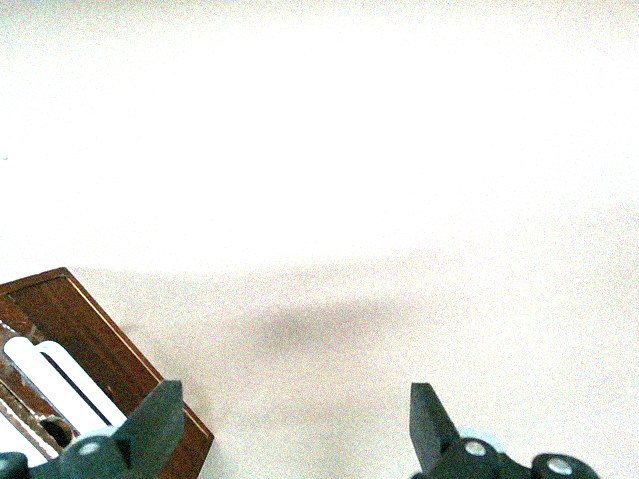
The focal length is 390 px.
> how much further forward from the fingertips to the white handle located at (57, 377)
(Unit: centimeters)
23.7cm
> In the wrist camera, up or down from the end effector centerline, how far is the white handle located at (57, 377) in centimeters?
13.3cm down
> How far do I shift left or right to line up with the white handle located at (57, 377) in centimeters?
27.4cm to the left
